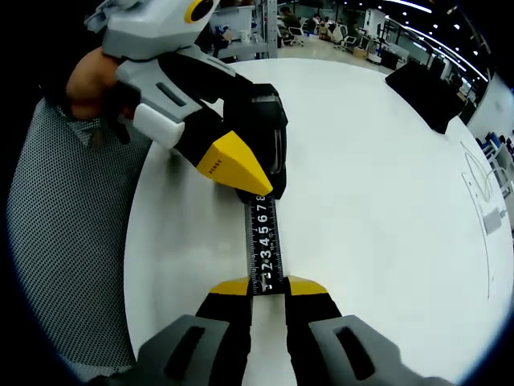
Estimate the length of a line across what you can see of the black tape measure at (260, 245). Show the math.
Actual size ≈ 2.4 cm
Endpoints: (248, 246), (279, 244)
Apparent size = sqrt((279 - 248)^2 + (246 - 244)^2) = 31 px
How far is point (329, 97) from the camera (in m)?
0.245
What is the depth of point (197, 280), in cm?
12.6
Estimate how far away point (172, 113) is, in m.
0.078
